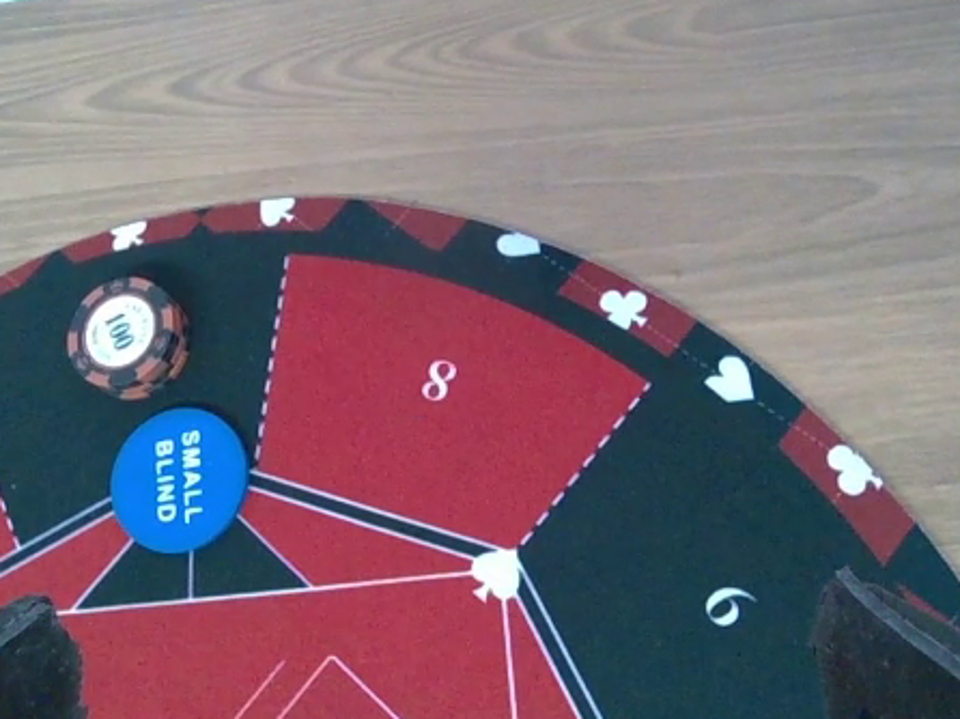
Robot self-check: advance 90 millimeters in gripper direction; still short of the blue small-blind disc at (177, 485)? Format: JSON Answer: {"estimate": true}
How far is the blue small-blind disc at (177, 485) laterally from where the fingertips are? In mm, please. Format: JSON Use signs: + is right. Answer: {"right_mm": -89}
